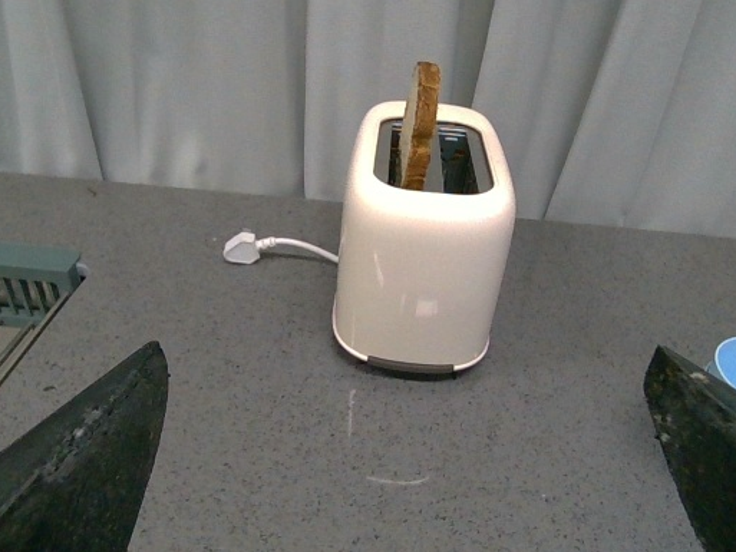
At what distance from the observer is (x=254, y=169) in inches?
28.88

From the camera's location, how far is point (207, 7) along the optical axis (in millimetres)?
609

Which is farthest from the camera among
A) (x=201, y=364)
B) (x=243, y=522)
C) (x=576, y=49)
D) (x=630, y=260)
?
(x=630, y=260)

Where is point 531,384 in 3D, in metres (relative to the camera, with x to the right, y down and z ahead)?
(0.139, 0.092, 0.494)

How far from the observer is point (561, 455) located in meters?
0.44

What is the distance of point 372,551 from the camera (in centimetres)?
36.6

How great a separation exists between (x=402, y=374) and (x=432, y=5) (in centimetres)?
38.5

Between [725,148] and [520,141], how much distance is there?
0.23 m

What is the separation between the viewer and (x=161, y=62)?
26.03 inches

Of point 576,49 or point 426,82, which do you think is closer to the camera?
point 426,82

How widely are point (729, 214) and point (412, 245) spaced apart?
1.691 feet

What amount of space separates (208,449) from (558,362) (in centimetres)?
30.9

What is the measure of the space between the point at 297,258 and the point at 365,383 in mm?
190

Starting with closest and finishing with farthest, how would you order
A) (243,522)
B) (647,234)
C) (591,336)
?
(243,522), (591,336), (647,234)

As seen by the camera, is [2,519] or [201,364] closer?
[2,519]

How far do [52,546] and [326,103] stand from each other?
0.65m

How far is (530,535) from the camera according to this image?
0.38 metres

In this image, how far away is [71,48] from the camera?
641mm

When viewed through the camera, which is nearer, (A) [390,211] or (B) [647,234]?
(A) [390,211]

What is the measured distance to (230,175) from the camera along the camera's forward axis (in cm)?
74.2

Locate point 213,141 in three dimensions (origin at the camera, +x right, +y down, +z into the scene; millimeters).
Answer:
(-196, -171, 715)

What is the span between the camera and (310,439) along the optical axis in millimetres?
431

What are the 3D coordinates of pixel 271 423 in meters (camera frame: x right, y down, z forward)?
(-0.074, 0.113, 0.439)
